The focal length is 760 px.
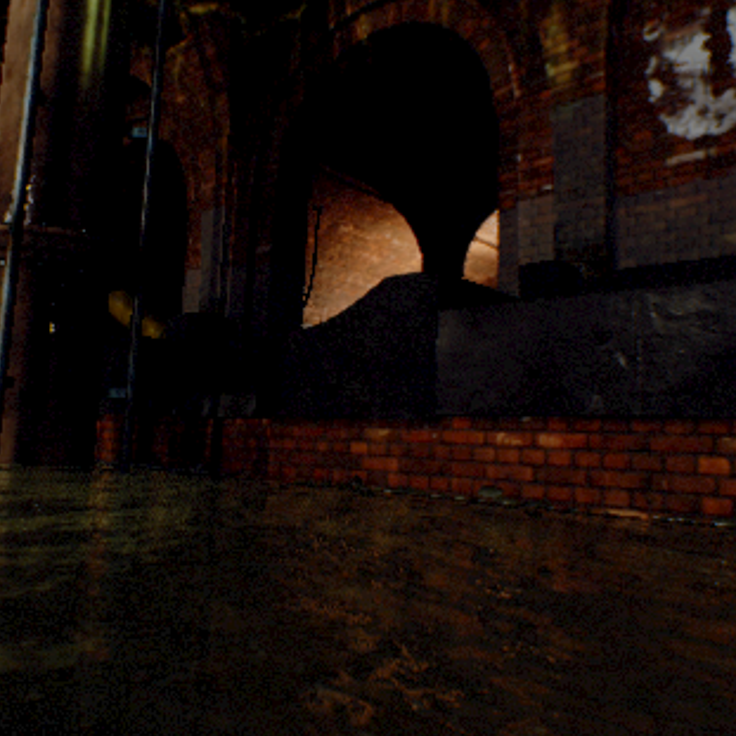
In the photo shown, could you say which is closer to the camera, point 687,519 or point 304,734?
point 687,519

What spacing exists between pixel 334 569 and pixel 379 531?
490 mm

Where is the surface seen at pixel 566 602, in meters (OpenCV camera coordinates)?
(1.04, 1.27, 4.47)

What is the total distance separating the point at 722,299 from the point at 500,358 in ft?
4.01

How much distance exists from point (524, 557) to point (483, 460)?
599mm

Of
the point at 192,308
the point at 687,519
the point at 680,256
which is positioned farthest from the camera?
the point at 192,308

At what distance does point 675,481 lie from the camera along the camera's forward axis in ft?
13.8

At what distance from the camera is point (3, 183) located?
5.32m

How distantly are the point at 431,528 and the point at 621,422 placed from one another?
137 cm

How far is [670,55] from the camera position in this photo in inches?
266

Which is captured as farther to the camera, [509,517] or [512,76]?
[512,76]

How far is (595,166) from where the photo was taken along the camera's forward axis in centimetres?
686

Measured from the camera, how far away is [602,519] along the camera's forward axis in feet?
14.4

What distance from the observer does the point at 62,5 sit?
17.9 ft

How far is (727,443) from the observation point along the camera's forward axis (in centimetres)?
407

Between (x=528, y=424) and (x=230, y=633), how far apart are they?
3237mm

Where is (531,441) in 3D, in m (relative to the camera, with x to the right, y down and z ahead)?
(0.91, 0.42, 4.69)

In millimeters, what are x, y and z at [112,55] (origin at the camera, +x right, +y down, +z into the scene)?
(-2061, -2508, 5698)

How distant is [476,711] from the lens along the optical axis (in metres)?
4.72

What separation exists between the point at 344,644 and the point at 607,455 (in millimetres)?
2246

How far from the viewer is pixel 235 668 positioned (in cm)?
625

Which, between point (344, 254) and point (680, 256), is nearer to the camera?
point (680, 256)

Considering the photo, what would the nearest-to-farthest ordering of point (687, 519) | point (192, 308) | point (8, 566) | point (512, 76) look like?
point (687, 519) < point (8, 566) < point (512, 76) < point (192, 308)
